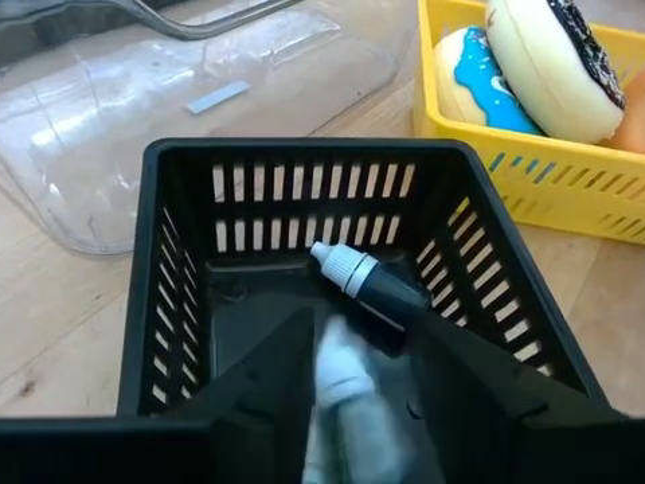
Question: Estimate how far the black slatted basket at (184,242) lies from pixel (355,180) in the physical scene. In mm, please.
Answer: 68

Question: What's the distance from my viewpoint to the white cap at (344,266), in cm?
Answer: 16.4

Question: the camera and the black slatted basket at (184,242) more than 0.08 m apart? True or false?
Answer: true

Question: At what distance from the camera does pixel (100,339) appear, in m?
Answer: 0.150

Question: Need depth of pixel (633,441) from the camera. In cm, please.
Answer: 3.9

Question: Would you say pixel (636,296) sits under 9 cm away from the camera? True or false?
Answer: false

